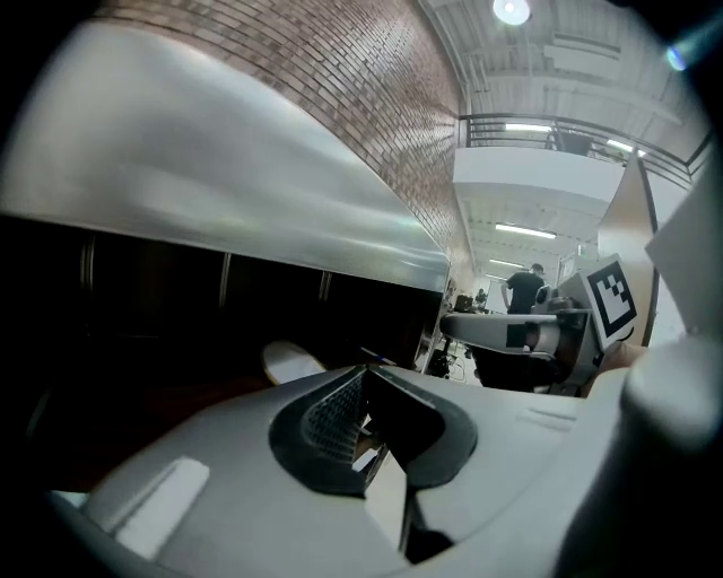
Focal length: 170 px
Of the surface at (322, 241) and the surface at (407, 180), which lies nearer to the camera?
surface at (322, 241)
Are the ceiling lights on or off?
The ceiling lights are on.
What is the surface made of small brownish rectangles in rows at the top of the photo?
It is a brick wall.
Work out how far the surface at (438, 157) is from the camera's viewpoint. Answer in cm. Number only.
156.4
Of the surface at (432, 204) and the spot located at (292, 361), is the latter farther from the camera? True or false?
False.
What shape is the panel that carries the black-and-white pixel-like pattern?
Roughly square
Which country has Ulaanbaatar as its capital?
Mongolia
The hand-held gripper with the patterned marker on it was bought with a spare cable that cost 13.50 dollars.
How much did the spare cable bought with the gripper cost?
The spare cable cost 13.50 dollars.
